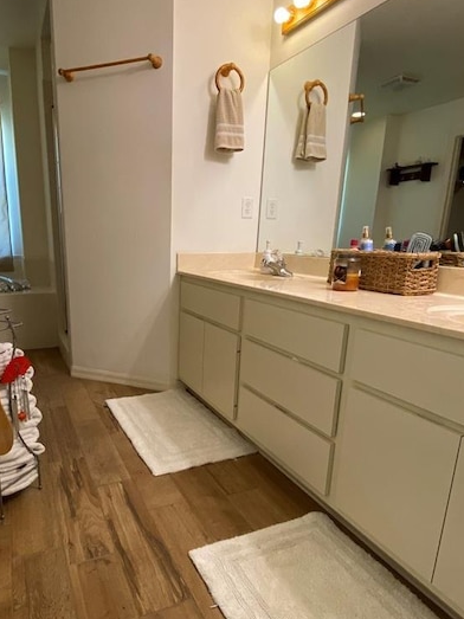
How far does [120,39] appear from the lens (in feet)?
7.68

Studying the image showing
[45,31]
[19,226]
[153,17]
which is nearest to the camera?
[153,17]

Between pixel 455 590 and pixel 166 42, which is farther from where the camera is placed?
pixel 166 42

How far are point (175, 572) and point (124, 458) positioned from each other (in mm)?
703

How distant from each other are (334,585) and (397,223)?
57.1 inches

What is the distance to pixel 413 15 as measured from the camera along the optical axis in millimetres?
1866

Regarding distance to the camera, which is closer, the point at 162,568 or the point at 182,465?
the point at 162,568

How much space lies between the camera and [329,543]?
1.41 metres

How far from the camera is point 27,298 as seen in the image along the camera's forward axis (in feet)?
10.8

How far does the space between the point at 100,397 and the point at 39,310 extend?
1.35m

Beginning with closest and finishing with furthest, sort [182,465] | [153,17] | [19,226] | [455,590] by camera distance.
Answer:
[455,590] → [182,465] → [153,17] → [19,226]

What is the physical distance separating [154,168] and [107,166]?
315mm

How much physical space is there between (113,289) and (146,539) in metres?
1.66

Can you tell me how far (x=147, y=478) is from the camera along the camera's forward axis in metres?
1.68

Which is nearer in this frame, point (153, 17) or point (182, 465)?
point (182, 465)

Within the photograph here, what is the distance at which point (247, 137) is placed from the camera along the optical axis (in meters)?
2.62

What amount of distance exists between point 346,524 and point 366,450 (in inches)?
15.7

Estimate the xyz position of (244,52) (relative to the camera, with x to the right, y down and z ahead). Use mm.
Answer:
(43, -1508, 2522)

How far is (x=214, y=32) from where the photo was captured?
2416 mm

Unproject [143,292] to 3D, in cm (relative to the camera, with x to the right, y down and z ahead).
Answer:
(-60, -10, 257)

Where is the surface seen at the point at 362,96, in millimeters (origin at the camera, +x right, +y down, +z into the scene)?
(588, -988, 2072)

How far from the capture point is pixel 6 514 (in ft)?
4.52

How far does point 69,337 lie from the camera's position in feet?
9.29
